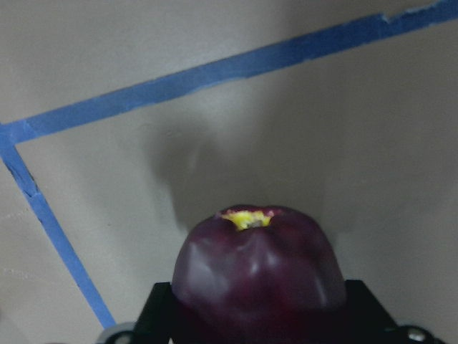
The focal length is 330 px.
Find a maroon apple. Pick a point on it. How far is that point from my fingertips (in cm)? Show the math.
Where the fingertips would meet: pixel (256, 292), depth ≈ 16.0 cm
Maroon apple: pixel (258, 279), depth ≈ 13.8 cm
Forward = object depth - fingertip depth = 13.8 - 16.0 = -2.2 cm
Right of the fingertips ≈ -0.1 cm
Down from the fingertips ≈ -1.4 cm
Total distance = √(forward² + right² + down²) = √((-2.2)² + (-0.1)² + (-1.4)²) = 2.6 cm
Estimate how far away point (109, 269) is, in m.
0.198
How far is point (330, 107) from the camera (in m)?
0.154
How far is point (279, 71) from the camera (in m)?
0.150
